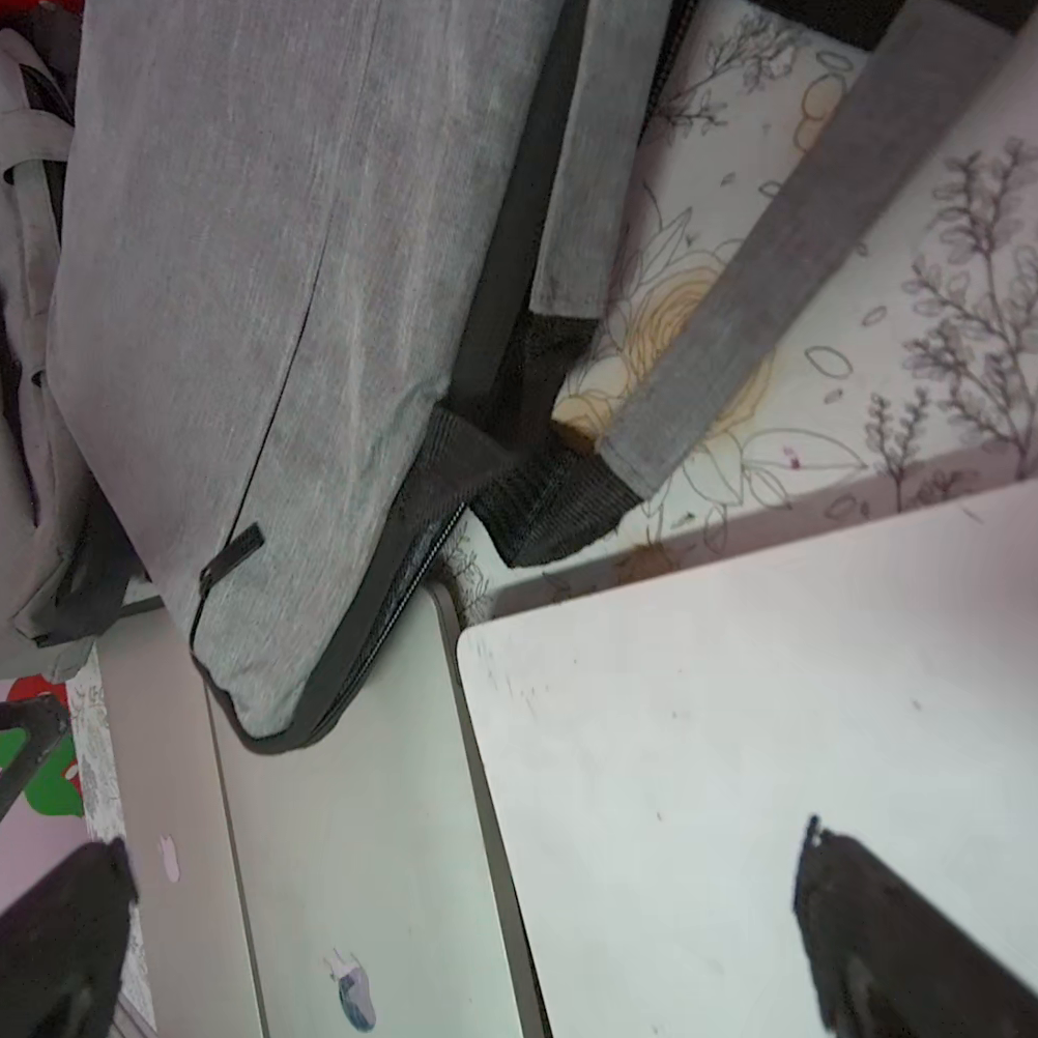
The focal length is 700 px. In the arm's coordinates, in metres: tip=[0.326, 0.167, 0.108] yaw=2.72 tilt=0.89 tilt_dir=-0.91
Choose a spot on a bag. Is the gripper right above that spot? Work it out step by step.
Bag: pixel (374, 68)
Going straight down, the gripper lands at: (777, 704)
Error right in the image ≈ -0.100 m
Error up in the image ≈ 0.150 m
Image right, in the arm's axes = (cos(yaw), sin(yaw)) = (cos(2.72), sin(2.72)) = (-0.912, 0.409)
Image up, in the arm's axes = (-sin(yaw), cos(yaw)) = (-0.409, -0.912)
Move = error right * image right + error up * image up = -0.100 * (-0.912, 0.409) + 0.150 * (-0.409, -0.912) = (0.030, -0.178) m
Goal = tip + move = (0.326, 0.167) + (0.030, -0.178) = (0.356, -0.011) m
Length of the move = sqrt(0.030^2 + (-0.178)^2) = 0.181 m
Lined up (within 0.02 m)? 0.181 >= 0.02, so no
